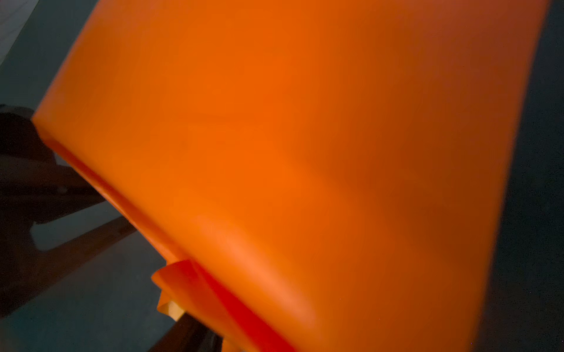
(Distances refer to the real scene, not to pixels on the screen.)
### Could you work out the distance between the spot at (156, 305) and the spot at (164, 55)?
Estimated: 148 millimetres.

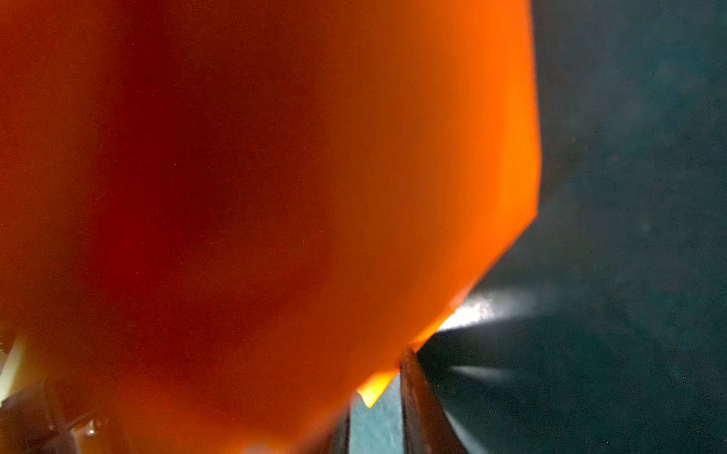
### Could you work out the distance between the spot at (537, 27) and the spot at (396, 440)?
Estimated: 141 millimetres.

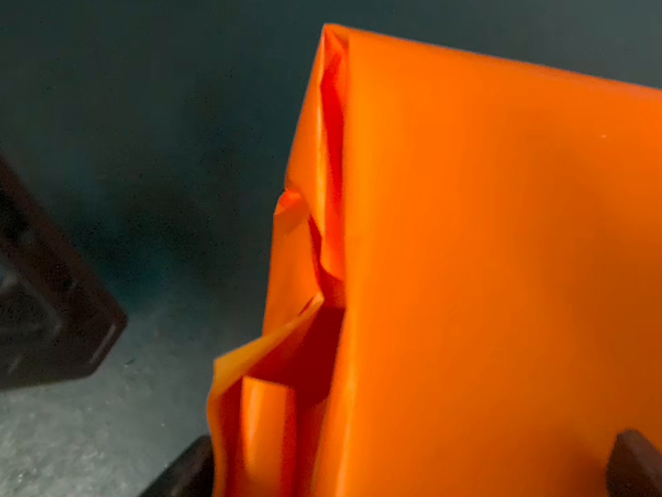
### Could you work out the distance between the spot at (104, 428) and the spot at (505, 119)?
Estimated: 151 millimetres.

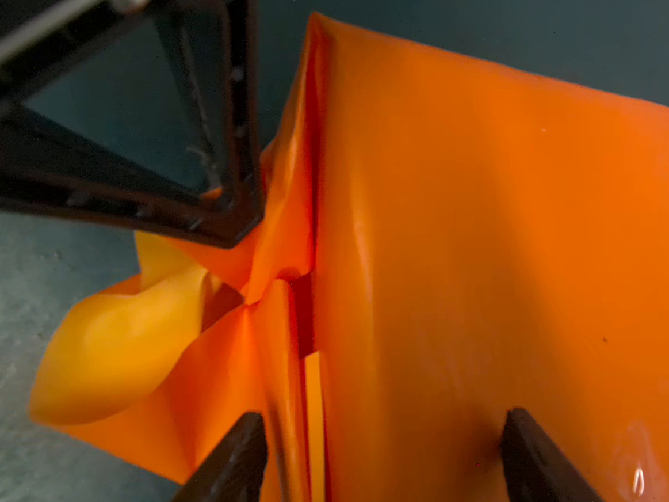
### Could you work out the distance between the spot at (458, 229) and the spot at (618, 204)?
Estimated: 72 millimetres.

